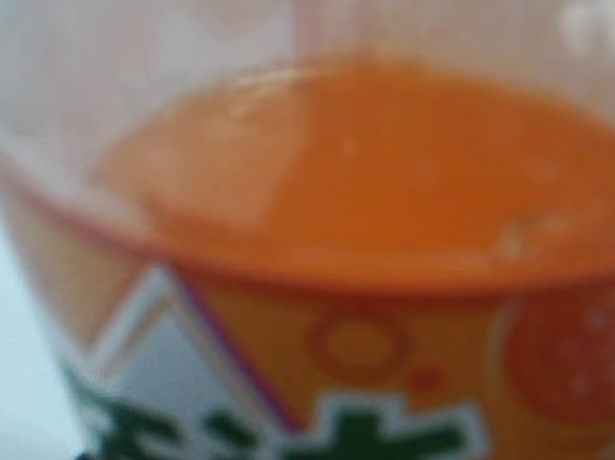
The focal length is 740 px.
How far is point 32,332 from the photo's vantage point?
0.23 metres

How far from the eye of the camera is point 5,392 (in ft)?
0.71

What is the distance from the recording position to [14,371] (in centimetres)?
22.1

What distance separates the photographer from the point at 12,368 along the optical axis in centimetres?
22.2

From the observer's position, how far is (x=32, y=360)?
22.4 centimetres
